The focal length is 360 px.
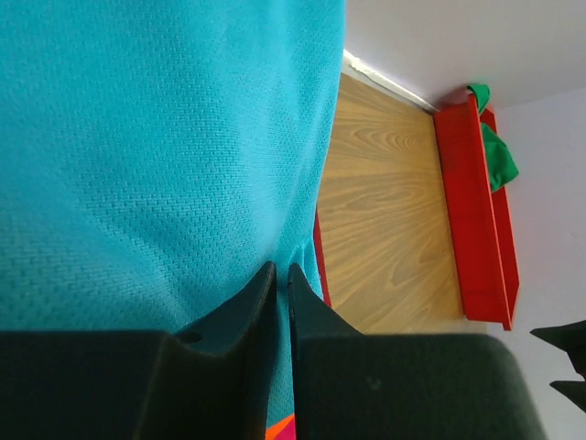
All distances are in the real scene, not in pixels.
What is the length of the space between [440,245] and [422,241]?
0.327 ft

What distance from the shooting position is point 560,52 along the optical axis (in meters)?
0.518

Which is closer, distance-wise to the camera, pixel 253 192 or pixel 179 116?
pixel 179 116

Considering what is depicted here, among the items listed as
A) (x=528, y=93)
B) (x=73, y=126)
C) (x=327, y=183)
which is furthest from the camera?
(x=528, y=93)

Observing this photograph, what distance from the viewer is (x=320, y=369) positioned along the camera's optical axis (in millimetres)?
32

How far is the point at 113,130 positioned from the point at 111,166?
11 millimetres

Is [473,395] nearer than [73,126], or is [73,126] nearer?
[473,395]

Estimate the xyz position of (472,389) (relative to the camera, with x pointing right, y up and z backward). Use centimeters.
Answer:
(1.5, -1.4, -3.1)

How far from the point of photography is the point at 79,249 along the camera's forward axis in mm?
95

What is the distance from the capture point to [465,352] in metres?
0.033

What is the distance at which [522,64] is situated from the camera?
0.544 m

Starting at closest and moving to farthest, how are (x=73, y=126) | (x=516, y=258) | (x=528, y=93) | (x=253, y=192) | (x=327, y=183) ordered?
(x=73, y=126), (x=253, y=192), (x=327, y=183), (x=528, y=93), (x=516, y=258)

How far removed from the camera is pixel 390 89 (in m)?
0.495

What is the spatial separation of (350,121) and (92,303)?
1.093 ft

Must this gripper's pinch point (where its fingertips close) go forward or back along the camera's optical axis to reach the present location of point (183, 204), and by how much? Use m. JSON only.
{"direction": "back", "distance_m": 0.031}

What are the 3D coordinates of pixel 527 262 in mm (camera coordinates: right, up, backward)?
(561, -92, -857)

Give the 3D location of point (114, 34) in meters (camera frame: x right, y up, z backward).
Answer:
(-0.053, 0.056, -0.104)

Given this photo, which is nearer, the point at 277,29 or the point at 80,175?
the point at 80,175

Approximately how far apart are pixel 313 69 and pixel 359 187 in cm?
23.5

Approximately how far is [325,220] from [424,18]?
0.754ft

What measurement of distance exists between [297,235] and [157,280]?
6.7 cm

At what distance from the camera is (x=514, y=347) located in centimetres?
89.0

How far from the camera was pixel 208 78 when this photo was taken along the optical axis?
0.121m

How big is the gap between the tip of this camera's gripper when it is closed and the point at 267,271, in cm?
2.0

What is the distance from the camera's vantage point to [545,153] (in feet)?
2.651

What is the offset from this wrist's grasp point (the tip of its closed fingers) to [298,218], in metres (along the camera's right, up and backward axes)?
(0.008, 0.021, -0.012)

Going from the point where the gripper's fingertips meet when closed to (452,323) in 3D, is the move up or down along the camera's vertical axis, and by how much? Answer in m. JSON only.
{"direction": "down", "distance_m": 0.154}
